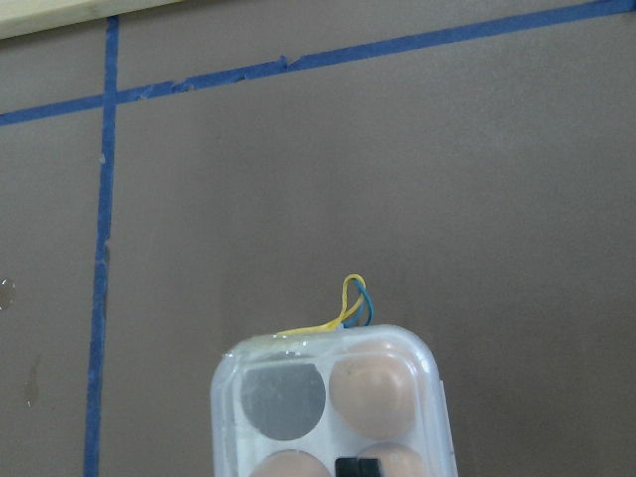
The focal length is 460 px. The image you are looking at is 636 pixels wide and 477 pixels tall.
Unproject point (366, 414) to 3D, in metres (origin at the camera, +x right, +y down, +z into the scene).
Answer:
(0.020, 0.076, 0.197)

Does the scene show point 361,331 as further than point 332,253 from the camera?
No

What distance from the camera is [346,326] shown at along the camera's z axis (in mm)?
260

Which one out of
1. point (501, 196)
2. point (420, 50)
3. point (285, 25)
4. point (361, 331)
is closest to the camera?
point (361, 331)

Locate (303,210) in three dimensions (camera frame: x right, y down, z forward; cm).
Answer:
(-1.0, -1.6, 27.9)

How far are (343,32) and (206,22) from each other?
0.099 m

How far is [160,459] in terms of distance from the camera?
0.267 metres

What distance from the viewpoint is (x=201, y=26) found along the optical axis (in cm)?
32.1

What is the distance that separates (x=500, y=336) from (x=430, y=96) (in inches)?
5.64

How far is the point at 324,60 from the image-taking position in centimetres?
29.6

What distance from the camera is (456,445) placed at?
0.236m

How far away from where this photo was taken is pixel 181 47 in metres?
0.321

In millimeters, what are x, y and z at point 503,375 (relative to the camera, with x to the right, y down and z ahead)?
(95, 72, 238)

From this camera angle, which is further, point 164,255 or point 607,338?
point 164,255

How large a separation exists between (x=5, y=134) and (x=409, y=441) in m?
0.348

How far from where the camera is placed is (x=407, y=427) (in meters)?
0.203

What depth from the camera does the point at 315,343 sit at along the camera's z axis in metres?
0.229

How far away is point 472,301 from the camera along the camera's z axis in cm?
24.8

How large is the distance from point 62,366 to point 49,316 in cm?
3.4

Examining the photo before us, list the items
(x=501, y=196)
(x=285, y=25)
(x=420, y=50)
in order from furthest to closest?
(x=285, y=25) > (x=420, y=50) > (x=501, y=196)

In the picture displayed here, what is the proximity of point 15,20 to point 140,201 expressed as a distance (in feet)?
0.589

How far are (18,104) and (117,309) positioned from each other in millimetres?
182

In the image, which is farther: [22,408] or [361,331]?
[22,408]
